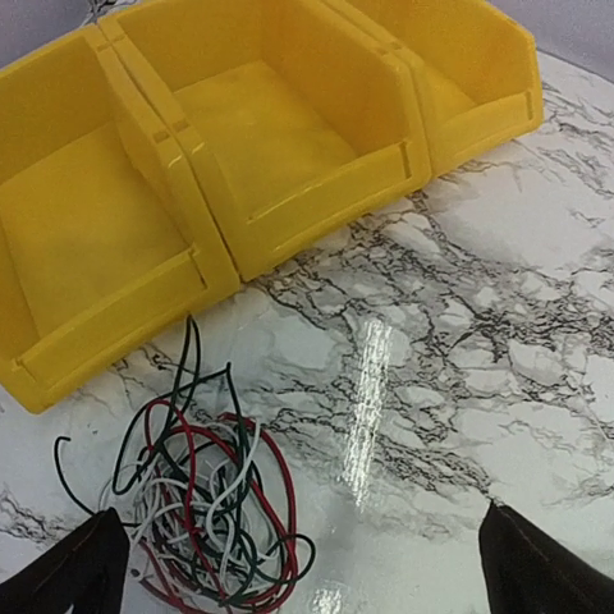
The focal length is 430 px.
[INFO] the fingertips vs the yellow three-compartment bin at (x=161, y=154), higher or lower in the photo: lower
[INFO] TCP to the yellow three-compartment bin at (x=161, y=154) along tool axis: 112 millimeters
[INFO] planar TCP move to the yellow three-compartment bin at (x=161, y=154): left: 57 millimeters and up: 79 millimeters
